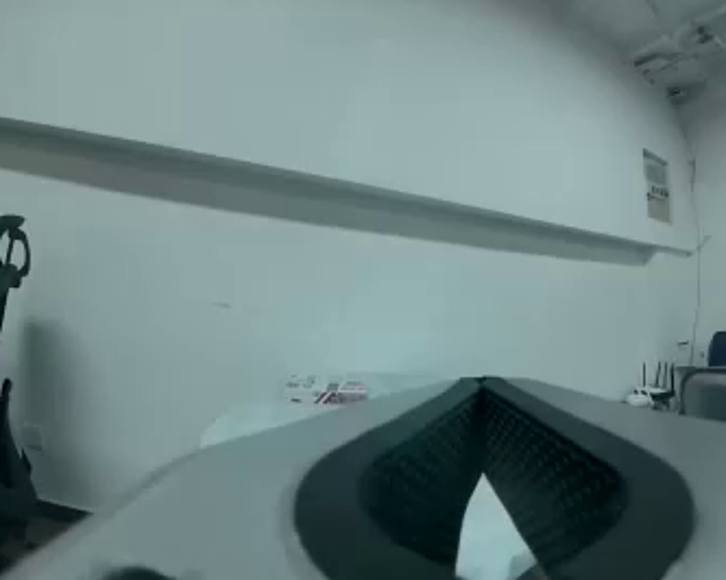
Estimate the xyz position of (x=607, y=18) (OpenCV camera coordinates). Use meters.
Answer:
(1.528, -1.802, 1.298)

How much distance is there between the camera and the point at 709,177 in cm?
160.1

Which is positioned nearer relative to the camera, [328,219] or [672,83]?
[328,219]

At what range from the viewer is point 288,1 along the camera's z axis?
1.061m

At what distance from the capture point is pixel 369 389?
45.93 inches

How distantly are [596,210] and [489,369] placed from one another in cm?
106.9

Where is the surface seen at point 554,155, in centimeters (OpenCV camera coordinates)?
(96.8, -68.2, 139.3)

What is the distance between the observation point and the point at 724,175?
1.459 meters

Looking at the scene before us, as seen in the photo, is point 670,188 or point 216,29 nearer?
point 216,29

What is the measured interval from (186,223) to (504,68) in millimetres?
1601

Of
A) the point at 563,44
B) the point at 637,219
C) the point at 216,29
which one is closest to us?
the point at 216,29

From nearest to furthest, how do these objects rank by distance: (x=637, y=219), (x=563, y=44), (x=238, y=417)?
(x=238, y=417) < (x=563, y=44) < (x=637, y=219)

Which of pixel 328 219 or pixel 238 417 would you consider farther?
pixel 328 219

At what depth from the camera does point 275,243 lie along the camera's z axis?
1286mm

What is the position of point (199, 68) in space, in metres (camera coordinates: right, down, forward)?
(-0.637, -0.744, 1.025)

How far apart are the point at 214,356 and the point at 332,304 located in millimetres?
478

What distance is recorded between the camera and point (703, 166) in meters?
1.642

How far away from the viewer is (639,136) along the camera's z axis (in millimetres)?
1587

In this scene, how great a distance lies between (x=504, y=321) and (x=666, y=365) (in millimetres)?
1617

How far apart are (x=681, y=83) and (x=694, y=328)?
7.178 ft

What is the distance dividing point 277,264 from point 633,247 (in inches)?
87.79

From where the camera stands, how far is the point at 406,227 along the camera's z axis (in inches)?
55.09

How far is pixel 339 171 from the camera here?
1.165 metres
